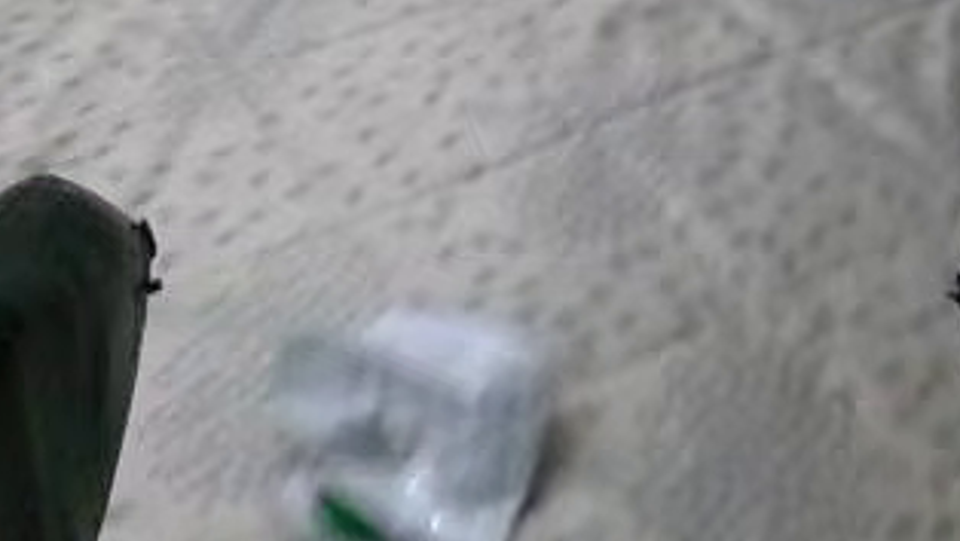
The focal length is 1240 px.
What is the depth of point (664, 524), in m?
0.33
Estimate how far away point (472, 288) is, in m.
0.40
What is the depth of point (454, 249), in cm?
40.8
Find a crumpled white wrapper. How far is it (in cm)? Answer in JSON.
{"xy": [414, 453], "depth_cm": 32.0}
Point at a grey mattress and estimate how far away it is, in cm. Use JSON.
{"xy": [775, 56], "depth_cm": 48.1}
